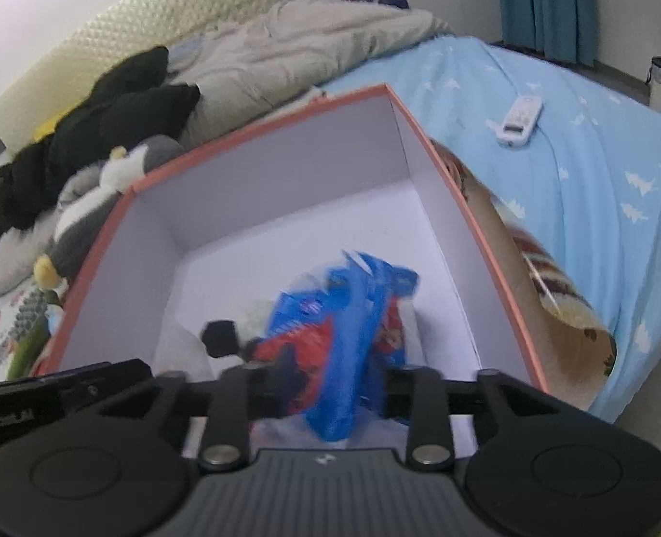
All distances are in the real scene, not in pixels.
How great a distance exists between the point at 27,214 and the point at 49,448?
0.90 meters

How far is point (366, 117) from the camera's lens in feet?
1.07

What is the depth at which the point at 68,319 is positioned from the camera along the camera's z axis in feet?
0.78

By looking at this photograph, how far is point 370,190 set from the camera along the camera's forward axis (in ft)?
1.28

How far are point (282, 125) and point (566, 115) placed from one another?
379 mm

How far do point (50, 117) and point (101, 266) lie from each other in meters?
1.88

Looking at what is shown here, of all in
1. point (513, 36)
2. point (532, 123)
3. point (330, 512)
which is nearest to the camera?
point (330, 512)

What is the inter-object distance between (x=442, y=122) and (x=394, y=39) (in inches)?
15.50

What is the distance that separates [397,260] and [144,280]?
0.873 feet

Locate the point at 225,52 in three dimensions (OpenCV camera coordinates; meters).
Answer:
(-0.293, -0.606, 0.842)

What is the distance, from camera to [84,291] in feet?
0.87

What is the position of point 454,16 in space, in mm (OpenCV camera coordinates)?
(702, -1414, 1554)

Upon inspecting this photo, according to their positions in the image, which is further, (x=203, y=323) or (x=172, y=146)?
(x=172, y=146)

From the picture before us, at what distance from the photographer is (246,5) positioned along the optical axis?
4.840 ft

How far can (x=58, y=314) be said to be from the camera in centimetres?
40.4

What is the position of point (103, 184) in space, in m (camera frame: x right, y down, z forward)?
(-0.354, -0.131, 0.468)

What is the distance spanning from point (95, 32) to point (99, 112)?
4.537 feet

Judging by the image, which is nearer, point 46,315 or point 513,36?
point 46,315

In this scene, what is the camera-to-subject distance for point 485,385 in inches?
3.49

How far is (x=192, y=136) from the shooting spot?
61.4 centimetres

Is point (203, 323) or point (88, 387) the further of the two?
point (203, 323)

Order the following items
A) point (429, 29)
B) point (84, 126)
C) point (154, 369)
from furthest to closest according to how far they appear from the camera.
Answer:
1. point (429, 29)
2. point (84, 126)
3. point (154, 369)

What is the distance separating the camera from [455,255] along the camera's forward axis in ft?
0.80
